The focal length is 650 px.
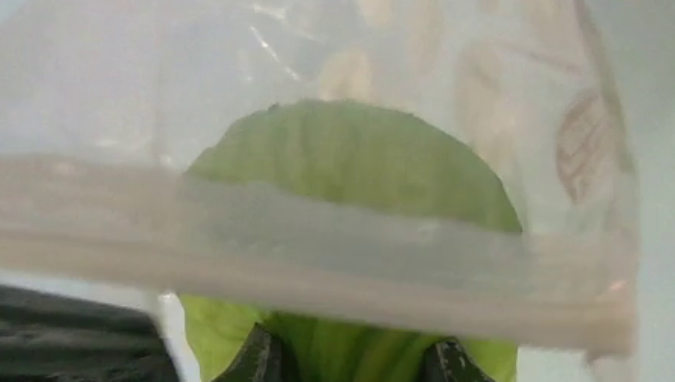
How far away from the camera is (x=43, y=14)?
443 mm

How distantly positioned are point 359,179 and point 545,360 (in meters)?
0.206

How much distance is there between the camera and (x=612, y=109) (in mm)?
288

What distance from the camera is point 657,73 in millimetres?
283

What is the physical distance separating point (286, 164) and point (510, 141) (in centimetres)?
20.3

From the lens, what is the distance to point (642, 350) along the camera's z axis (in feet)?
0.885

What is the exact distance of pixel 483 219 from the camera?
126 mm

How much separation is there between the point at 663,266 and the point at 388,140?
19.8 centimetres

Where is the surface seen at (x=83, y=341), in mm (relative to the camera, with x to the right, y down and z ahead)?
(-38, 23, 96)

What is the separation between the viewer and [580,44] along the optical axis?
0.299 meters

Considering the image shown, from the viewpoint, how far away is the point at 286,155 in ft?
0.402

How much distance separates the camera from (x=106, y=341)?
0.099m

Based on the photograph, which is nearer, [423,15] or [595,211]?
[595,211]

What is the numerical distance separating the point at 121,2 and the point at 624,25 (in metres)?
0.287

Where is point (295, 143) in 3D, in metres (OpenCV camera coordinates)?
(-0.008, -0.009, 0.124)

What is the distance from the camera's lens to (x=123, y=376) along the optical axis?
0.101 metres

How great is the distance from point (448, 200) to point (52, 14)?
391 mm

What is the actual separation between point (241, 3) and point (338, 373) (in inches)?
12.52

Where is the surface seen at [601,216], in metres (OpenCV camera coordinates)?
(0.115, 0.011, 0.280)

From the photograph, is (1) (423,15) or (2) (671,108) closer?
(2) (671,108)
